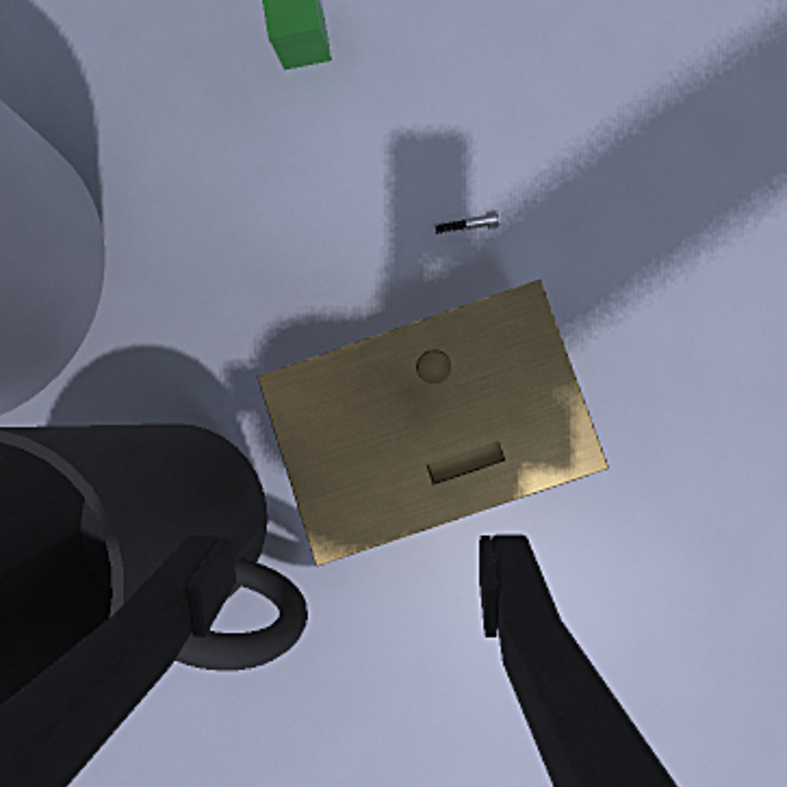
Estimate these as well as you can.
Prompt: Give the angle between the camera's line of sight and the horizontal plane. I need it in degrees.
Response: 83

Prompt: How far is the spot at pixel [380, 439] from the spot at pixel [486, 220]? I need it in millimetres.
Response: 113

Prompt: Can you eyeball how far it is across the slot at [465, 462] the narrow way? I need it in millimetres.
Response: 7

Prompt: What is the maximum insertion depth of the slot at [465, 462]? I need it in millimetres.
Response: 9

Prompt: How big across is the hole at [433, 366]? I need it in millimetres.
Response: 12

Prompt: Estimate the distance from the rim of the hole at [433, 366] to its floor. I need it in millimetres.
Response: 7

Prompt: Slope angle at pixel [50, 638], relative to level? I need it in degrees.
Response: 90

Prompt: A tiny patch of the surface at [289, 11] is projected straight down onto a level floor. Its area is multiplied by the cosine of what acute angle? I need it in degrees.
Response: 0

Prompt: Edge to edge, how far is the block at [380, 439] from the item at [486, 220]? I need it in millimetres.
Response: 37

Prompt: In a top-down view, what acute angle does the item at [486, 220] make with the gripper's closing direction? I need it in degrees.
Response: 9

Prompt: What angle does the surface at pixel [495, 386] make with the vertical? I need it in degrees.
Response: 90

